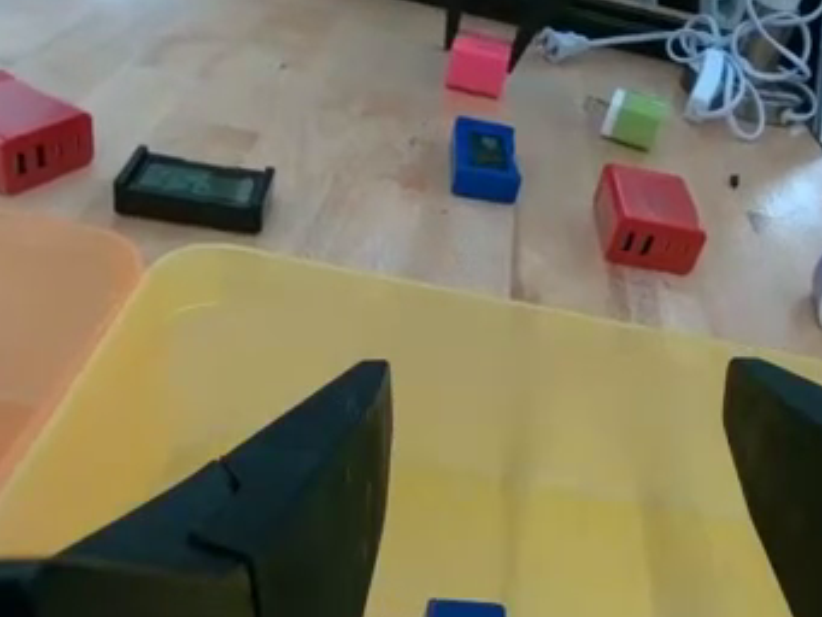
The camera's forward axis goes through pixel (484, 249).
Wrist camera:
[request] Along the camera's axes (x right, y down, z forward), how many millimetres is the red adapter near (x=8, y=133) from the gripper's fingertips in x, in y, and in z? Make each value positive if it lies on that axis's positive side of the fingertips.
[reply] (-206, -67, 209)
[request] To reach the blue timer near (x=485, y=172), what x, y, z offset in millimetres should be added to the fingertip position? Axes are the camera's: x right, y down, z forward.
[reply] (-9, -59, 294)
